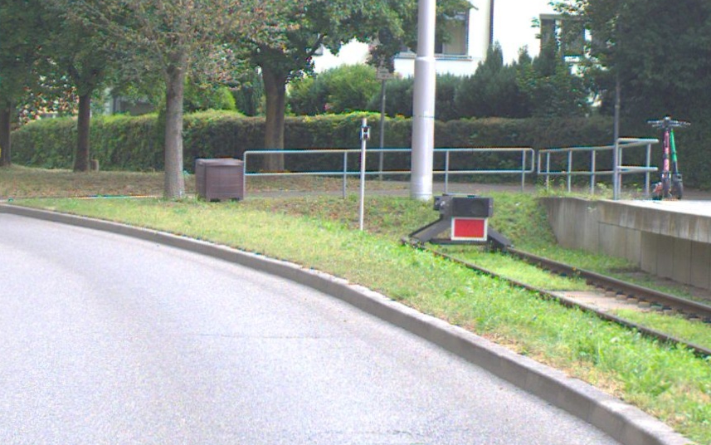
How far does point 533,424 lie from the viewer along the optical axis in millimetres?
15329

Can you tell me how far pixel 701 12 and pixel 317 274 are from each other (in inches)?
1278

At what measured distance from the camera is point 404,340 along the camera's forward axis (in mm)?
21365

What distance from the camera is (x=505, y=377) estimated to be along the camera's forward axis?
1829 centimetres

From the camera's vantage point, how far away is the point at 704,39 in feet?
195

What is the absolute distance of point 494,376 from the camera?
1853 cm

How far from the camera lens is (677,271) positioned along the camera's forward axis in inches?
1673

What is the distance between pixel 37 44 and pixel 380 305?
38173 mm

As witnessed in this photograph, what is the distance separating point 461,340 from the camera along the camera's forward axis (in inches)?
820

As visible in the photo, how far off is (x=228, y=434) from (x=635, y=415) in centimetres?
210

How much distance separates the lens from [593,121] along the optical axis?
63.0 meters

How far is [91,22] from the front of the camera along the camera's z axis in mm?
59506

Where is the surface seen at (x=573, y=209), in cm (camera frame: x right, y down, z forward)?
(399, -24, 5215)

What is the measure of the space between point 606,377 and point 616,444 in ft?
9.12

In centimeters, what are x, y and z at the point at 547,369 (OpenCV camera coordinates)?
(117, 89, 1747)

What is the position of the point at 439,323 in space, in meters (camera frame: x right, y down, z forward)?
(0.65, 0.77, 22.03)
